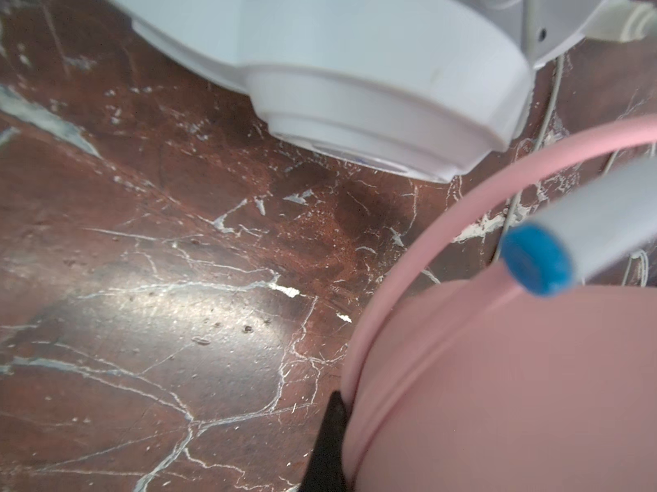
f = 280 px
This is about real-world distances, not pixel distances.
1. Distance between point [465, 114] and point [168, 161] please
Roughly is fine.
roughly 5 inches
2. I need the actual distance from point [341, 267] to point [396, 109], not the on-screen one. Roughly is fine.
roughly 5 inches
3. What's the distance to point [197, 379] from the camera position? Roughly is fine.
roughly 7 inches
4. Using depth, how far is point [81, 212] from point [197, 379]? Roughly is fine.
roughly 4 inches
